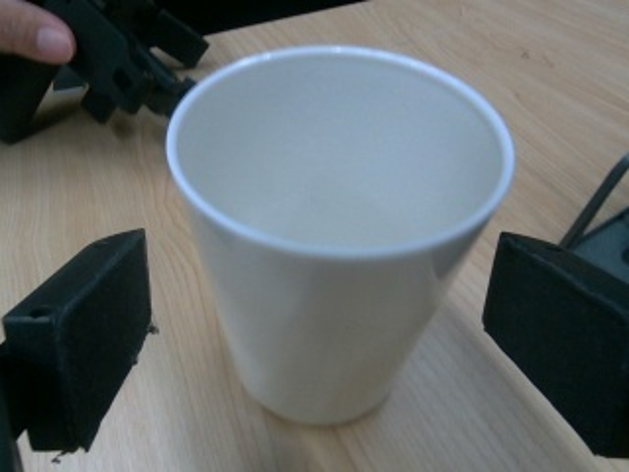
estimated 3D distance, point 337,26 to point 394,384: 12 inches.
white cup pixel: 341,227
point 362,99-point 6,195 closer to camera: Point 362,99.
